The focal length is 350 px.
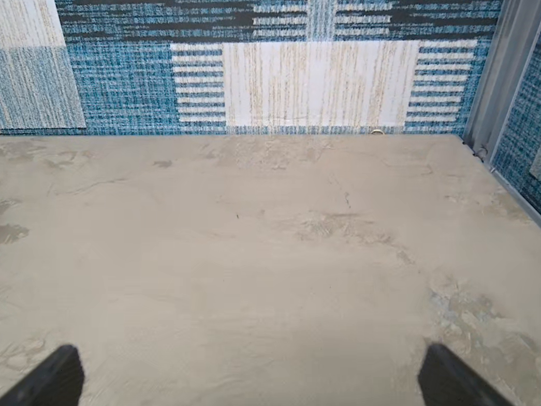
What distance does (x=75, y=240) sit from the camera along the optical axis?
0.311 m

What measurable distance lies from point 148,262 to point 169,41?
0.290 metres

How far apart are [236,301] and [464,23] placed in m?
0.420

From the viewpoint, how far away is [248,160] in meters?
0.417

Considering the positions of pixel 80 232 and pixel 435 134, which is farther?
pixel 435 134

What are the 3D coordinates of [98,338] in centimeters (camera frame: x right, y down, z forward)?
(-11.8, 8.6, 24.1)

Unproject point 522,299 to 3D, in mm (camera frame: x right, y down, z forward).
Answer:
(184, 65, 274)

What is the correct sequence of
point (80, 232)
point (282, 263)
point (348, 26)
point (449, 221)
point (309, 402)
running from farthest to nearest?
point (348, 26) > point (449, 221) > point (80, 232) > point (282, 263) > point (309, 402)

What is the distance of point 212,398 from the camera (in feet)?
0.706

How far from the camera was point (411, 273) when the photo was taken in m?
0.291

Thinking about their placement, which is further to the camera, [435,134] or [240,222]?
[435,134]

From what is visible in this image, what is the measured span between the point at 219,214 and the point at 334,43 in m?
0.266

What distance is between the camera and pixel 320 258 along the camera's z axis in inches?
11.81

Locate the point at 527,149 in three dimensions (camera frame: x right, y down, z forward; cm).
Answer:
(30.8, -6.2, 43.4)

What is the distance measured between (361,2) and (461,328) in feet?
1.157

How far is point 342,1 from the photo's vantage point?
41.8 centimetres

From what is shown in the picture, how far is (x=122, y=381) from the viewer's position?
22.1cm

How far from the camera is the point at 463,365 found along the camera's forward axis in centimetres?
9.0

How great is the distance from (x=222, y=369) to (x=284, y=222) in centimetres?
14.0

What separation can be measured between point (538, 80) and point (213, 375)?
1.495 feet

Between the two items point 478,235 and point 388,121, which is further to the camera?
point 388,121

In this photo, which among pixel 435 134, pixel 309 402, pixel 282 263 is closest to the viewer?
pixel 309 402

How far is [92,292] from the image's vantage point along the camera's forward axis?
269 millimetres
